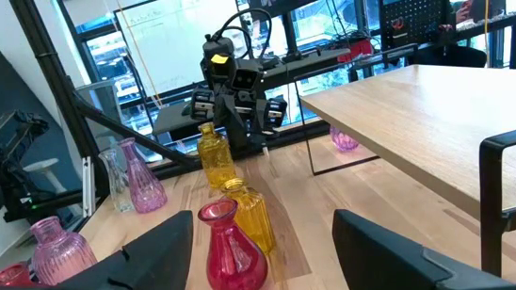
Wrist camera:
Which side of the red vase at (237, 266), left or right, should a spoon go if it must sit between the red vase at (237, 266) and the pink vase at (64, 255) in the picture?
Left.
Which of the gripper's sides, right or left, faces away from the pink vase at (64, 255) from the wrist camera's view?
Right.
